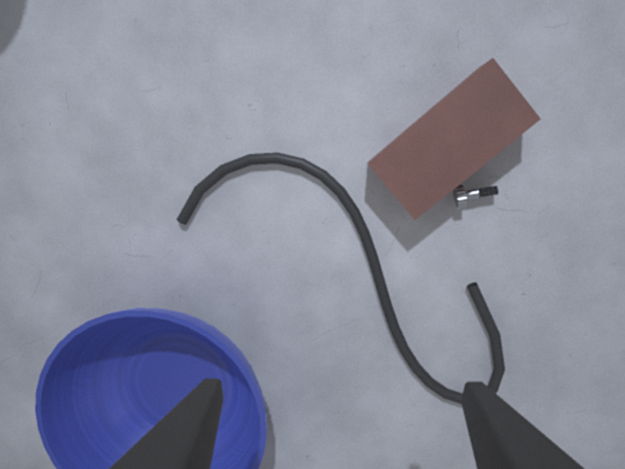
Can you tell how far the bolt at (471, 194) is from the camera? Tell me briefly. In camera coordinates, the bolt at (471, 194) has a depth of 22.0 cm.
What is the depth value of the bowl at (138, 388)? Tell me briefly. In camera coordinates, the bowl at (138, 388) has a depth of 26.9 cm.
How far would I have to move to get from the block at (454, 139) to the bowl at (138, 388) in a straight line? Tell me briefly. The block at (454, 139) and the bowl at (138, 388) are 22.5 cm apart.
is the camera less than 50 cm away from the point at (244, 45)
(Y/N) Y.
